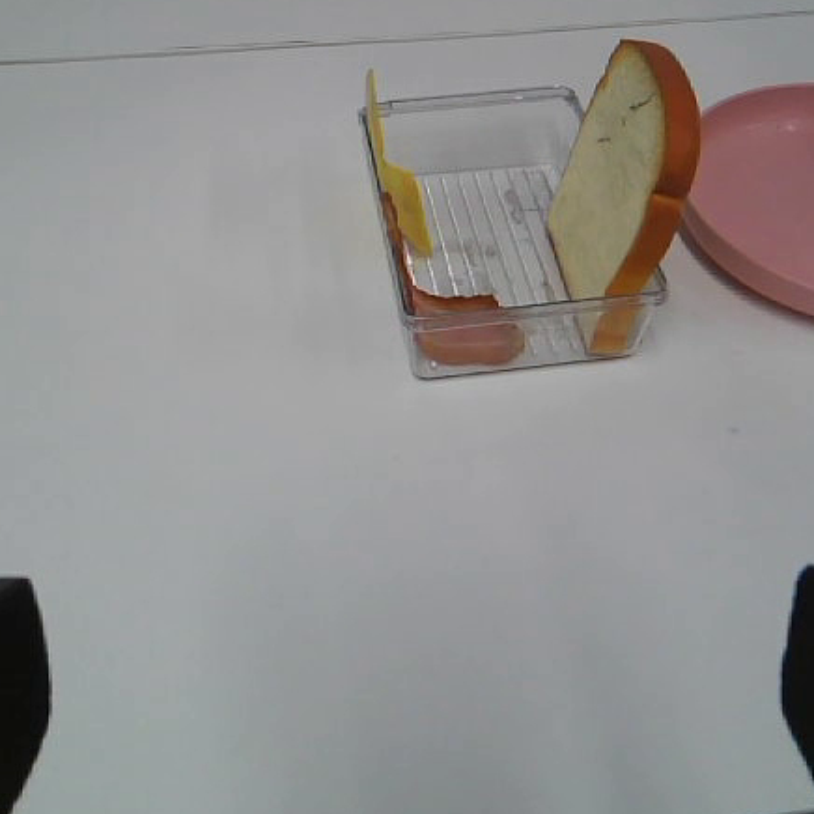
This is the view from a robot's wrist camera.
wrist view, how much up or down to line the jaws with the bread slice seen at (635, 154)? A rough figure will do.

Up 2 cm

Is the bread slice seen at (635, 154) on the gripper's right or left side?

Right

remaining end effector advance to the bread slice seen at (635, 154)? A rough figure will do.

Approx. 35 cm

